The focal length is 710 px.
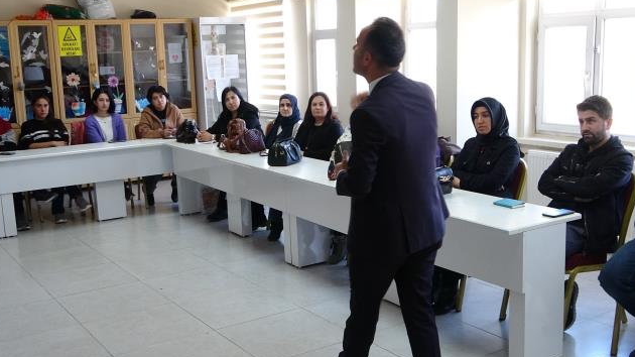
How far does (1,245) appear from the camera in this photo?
5.76 meters

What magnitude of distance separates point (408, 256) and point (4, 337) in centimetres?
242

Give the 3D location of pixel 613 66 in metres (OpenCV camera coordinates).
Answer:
(2.21, -0.84, 5.32)

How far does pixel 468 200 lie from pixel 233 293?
5.23 ft

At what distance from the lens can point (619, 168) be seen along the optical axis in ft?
11.6

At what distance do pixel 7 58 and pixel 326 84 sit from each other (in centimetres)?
350

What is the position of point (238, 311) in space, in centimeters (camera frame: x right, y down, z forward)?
(-46, 77, 407)

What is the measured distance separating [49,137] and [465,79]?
3.92 m

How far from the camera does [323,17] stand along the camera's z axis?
810 centimetres

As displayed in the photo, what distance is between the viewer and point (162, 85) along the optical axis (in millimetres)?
8601

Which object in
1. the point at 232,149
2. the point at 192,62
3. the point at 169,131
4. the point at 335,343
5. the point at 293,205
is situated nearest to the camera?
the point at 335,343

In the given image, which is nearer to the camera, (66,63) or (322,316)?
(322,316)

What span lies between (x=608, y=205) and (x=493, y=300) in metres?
0.93

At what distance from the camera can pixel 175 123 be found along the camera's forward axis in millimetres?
7245

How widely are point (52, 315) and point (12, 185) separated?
2212 mm

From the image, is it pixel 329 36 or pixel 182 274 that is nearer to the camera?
pixel 182 274

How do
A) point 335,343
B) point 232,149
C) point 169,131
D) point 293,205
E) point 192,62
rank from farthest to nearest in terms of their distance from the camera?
point 192,62, point 169,131, point 232,149, point 293,205, point 335,343

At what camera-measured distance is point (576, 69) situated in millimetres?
5600

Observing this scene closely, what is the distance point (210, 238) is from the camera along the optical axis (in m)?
5.73

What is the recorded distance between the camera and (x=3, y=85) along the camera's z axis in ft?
25.1

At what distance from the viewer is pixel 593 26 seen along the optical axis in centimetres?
540

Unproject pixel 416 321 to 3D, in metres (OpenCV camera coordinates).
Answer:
(0.37, 0.54, 2.66)

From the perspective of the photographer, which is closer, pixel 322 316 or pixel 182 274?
pixel 322 316
